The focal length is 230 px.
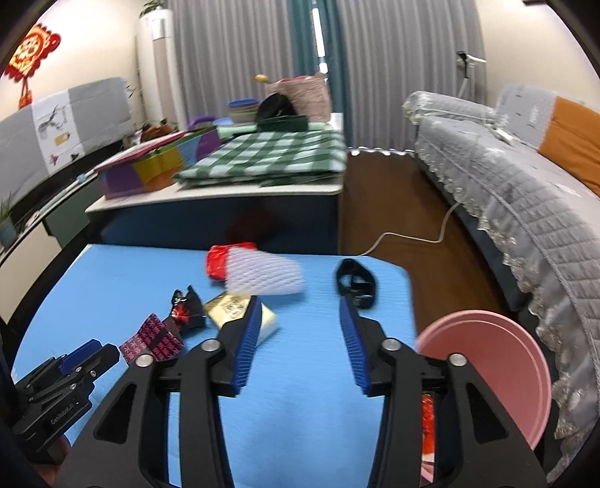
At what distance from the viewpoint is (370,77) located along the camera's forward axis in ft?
4.930

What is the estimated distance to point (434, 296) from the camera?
0.599 metres

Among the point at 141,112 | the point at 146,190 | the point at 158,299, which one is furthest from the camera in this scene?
the point at 141,112

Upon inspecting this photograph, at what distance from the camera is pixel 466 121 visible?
1.073 m

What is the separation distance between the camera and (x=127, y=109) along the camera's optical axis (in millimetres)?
1154

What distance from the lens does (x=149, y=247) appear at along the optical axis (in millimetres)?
391

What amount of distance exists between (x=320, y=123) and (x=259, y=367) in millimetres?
659

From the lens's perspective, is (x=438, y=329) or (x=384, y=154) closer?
(x=438, y=329)

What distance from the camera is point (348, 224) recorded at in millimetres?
942

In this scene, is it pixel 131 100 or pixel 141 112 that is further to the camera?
pixel 141 112

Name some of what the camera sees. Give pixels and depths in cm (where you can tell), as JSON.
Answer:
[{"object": "yellow packet", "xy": [229, 308], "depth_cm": 23.2}, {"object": "pink bin", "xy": [488, 360]}, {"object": "low table", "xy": [225, 193], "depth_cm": 29.4}, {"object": "red wrapper", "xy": [428, 417]}, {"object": "black strap", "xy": [356, 282], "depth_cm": 25.0}, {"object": "grey-covered sofa", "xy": [506, 188]}]

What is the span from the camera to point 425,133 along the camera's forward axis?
3.733 feet

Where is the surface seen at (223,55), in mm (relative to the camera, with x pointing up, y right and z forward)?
(1777, -711, 1502)

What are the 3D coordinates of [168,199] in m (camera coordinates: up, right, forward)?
(0.074, -0.206, 0.316)

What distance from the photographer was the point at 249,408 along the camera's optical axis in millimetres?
168

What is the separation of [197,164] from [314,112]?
20.87 inches

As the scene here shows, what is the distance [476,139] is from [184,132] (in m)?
0.994

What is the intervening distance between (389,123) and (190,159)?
1.907 metres
